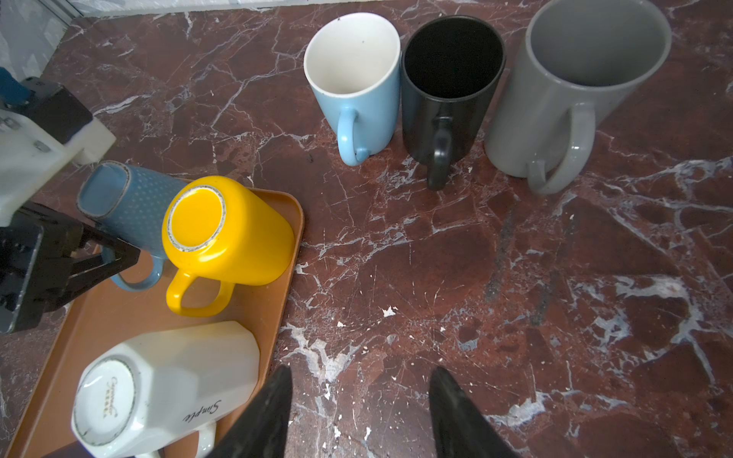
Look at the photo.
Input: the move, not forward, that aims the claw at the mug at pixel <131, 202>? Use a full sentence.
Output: Getting the TCP in line with the mug at pixel <131, 202> takes 18.6 cm to the left and 1.0 cm up.
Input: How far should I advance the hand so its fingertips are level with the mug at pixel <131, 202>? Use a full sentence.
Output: For the fingertips to be even with the mug at pixel <131, 202>, the arm must advance 14.3 cm.
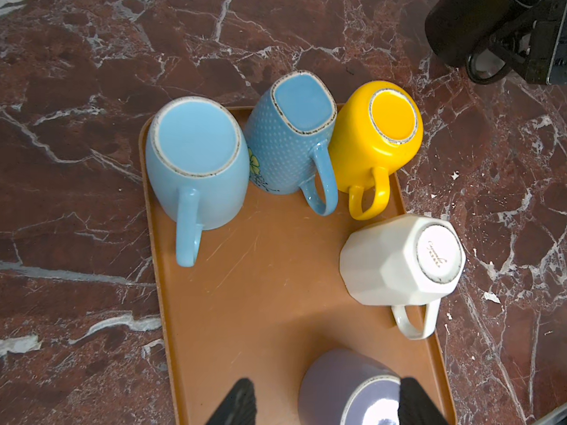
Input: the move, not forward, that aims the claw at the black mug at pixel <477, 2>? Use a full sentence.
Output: Getting the TCP in line with the black mug at pixel <477, 2> takes 16.4 cm to the right and 12.9 cm up.
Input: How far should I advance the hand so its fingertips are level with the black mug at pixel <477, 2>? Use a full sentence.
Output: For the fingertips to be even with the black mug at pixel <477, 2>, the arm must advance 32.9 cm.
